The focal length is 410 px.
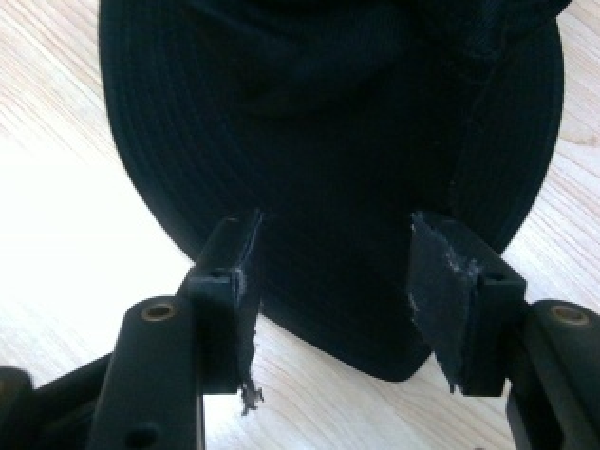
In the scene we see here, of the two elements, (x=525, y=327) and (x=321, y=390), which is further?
(x=321, y=390)

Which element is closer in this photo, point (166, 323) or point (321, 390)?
point (166, 323)

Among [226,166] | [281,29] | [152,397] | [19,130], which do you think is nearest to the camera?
[152,397]

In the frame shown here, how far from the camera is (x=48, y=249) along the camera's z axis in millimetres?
207

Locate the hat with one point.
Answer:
(321, 122)

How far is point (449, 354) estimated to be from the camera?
8.2 centimetres

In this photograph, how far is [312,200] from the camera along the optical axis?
0.188 metres

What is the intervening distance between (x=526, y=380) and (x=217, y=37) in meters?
0.120

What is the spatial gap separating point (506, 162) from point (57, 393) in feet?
0.749

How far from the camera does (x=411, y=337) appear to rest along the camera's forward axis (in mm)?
194

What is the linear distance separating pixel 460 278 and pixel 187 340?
50 mm

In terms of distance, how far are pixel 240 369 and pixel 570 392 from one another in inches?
2.09

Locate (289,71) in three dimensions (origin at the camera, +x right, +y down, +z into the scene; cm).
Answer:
(-0.3, -4.6, 12.4)

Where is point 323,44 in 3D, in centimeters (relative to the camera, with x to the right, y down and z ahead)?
(0.7, -5.1, 11.6)

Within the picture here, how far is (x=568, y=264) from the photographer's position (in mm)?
220

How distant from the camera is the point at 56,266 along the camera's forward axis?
20.6 cm

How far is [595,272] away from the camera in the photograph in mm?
220

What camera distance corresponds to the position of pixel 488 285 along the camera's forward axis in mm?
72
